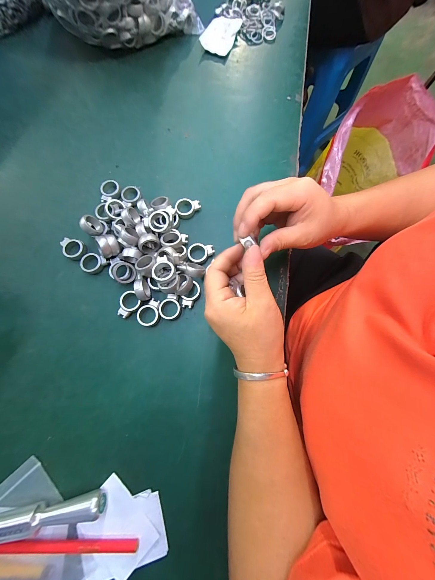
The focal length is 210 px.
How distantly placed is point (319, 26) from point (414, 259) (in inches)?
33.22

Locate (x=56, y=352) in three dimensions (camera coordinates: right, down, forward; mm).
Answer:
(-190, 73, 252)

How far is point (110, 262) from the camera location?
0.898ft

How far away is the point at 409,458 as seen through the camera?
0.11 meters

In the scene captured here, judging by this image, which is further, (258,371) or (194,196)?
(194,196)

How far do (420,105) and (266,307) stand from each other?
63.1cm

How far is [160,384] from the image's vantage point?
24.6cm

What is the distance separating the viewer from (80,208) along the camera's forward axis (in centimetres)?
29.6

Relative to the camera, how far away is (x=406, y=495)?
0.329ft

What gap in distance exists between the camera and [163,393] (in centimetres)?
24.5

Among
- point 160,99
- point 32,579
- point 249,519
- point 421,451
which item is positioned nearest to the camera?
point 421,451

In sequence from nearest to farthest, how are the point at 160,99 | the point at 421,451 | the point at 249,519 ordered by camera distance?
the point at 421,451 < the point at 249,519 < the point at 160,99

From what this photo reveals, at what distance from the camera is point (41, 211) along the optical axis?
294mm

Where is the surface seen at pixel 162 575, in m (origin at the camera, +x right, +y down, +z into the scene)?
(-0.053, 0.278, 0.208)

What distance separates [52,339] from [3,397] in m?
0.08

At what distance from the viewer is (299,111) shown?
0.34 meters

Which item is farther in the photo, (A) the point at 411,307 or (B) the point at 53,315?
(B) the point at 53,315

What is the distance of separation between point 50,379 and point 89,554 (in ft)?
0.56

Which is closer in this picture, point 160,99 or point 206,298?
point 206,298

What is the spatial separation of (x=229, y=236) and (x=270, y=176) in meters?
0.11

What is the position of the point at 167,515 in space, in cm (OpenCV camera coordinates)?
(-5.2, 23.1, 21.9)

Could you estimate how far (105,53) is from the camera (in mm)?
354

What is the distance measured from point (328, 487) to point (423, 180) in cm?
32.2
